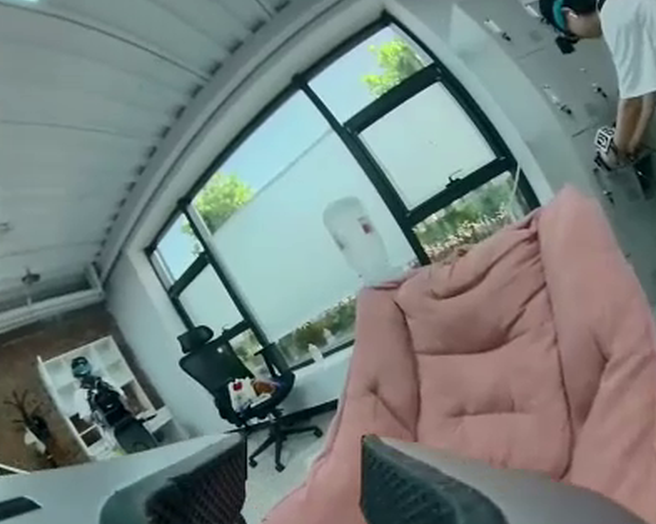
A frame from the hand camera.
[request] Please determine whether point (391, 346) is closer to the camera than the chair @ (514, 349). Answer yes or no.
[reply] No
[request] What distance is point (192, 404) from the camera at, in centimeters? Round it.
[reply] 247 centimeters
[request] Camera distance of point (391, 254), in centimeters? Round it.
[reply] 200 centimeters
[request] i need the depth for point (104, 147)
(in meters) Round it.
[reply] 1.62 meters
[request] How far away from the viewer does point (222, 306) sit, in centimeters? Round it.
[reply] 247 centimeters
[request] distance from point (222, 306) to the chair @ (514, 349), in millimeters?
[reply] 2535 millimeters
